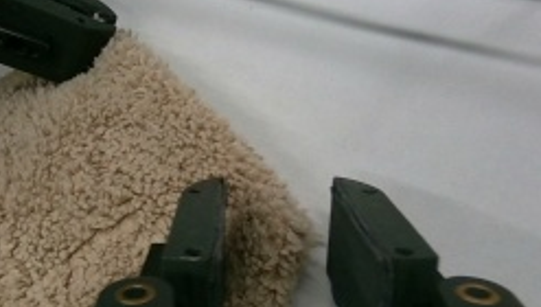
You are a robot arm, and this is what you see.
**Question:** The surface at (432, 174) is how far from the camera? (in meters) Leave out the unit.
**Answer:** 0.118

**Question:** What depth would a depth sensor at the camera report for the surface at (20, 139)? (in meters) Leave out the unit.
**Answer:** 0.139

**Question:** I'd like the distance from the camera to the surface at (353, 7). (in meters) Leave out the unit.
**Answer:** 0.156

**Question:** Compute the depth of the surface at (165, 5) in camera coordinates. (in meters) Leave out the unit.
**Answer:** 0.182

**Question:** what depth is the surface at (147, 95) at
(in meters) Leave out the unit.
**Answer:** 0.137

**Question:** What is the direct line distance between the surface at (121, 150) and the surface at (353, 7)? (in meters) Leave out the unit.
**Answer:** 0.085

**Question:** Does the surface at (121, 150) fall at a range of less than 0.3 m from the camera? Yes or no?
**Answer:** Yes

